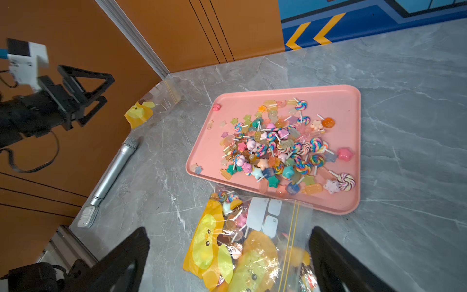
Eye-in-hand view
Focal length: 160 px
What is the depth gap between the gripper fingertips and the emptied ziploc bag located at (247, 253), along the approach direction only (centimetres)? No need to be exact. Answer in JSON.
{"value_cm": 10}
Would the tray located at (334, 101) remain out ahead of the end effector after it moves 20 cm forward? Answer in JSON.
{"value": true}
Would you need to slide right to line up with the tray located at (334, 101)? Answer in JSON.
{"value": true}
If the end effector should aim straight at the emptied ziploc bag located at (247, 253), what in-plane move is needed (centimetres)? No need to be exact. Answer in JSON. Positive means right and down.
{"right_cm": 3, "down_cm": 18}
